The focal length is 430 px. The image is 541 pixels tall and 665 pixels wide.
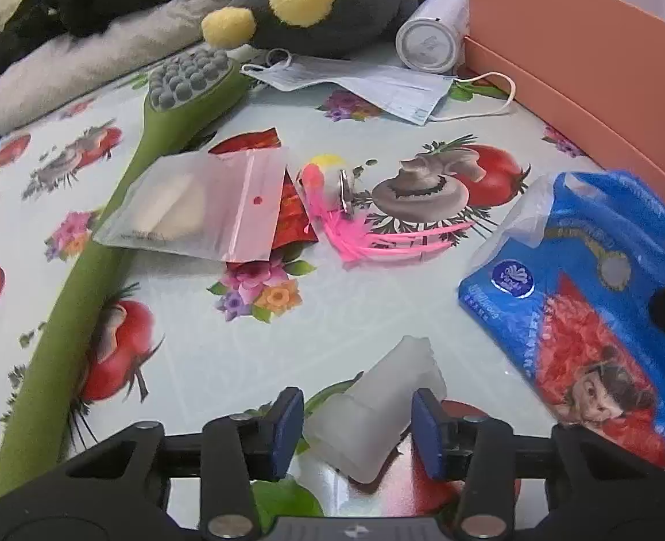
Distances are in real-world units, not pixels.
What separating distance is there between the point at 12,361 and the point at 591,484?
30.8 cm

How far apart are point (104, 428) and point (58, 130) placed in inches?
15.89

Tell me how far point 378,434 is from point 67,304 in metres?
0.187

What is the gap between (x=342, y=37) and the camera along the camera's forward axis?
14.42 inches

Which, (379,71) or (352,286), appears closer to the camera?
(352,286)

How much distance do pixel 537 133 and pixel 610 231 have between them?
16.5 cm

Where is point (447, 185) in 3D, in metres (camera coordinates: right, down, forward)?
(0.072, -0.054, 0.262)

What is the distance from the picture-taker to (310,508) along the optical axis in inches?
5.93

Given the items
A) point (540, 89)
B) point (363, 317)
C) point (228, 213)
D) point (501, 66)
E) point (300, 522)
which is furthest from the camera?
point (501, 66)

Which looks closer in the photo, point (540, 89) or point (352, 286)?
point (352, 286)

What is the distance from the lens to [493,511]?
58mm

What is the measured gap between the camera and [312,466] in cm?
16.3

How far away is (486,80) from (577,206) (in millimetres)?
243

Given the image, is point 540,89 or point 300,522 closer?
point 300,522

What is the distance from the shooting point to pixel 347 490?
0.154 m

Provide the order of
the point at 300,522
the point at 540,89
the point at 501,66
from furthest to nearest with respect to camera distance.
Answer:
the point at 501,66 → the point at 540,89 → the point at 300,522

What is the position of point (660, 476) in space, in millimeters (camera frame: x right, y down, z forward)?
(61, 38, 56)

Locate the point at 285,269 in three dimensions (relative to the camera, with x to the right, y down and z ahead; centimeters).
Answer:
(-2.6, 0.0, 23.8)

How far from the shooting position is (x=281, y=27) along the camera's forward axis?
372 millimetres

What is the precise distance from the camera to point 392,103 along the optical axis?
0.322m

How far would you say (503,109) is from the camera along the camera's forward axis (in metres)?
0.313

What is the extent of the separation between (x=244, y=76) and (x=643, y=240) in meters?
0.346

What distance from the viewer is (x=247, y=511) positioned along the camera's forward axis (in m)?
0.061
